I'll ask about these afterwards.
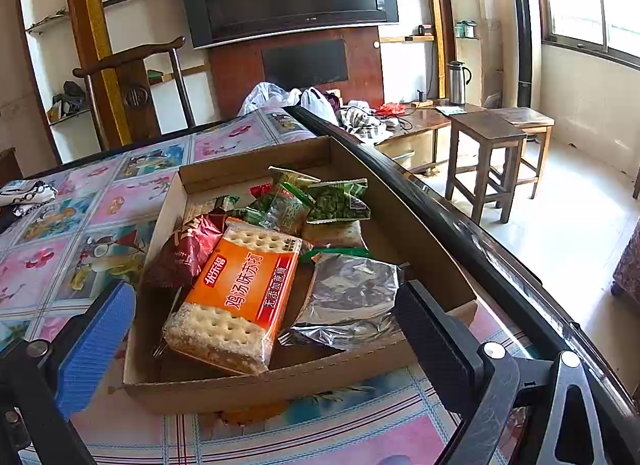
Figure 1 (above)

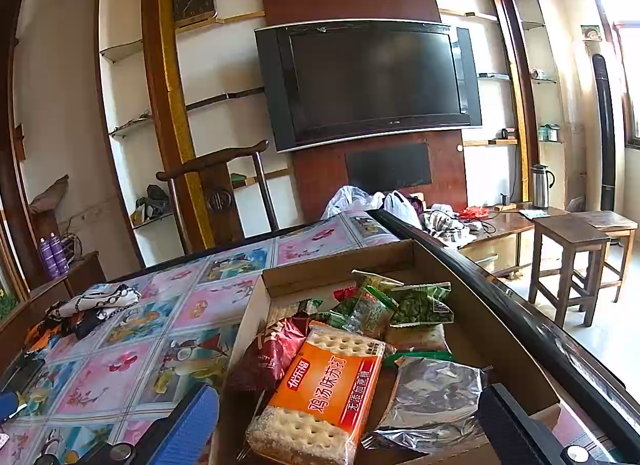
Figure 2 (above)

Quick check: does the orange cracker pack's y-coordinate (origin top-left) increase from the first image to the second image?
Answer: Yes
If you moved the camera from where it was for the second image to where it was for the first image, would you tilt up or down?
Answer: Down
